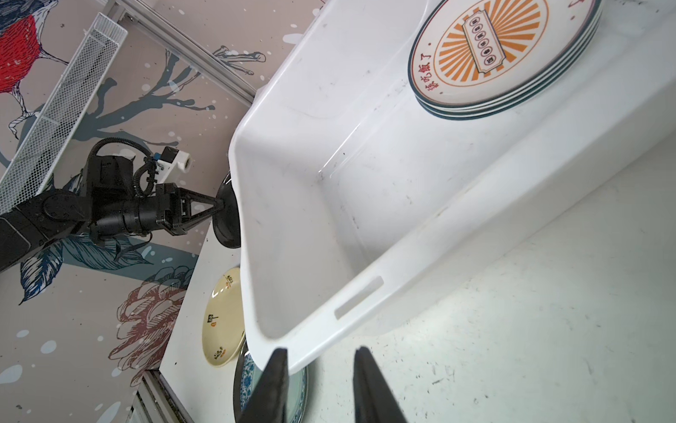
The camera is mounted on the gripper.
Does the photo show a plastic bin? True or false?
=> True.
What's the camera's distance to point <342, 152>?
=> Roughly 44.6 centimeters.
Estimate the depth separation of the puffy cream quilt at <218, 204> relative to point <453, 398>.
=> I can't answer that: there isn't a puffy cream quilt in the photo.
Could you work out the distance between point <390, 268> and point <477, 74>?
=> Roughly 25.2 centimeters.
